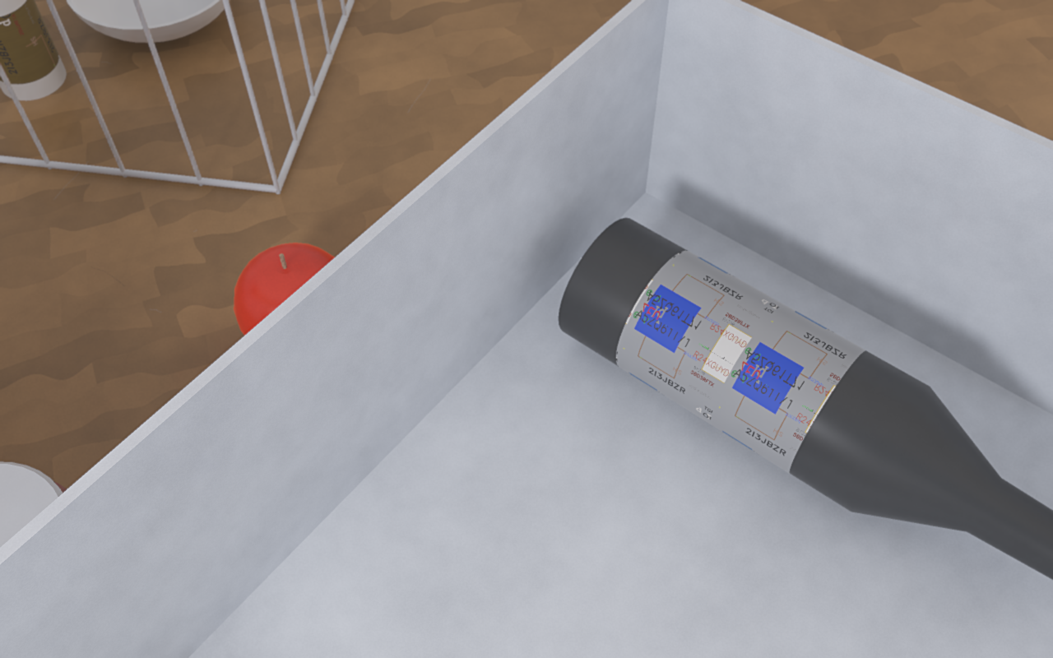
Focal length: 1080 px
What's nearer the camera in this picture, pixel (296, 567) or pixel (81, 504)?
pixel (81, 504)
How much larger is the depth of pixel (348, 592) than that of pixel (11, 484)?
roughly 0.079 m
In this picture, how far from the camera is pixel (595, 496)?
roughly 0.583 m
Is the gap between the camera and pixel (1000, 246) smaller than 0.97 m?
yes
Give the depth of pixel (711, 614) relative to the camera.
roughly 0.544 m
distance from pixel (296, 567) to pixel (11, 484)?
roughly 0.148 m
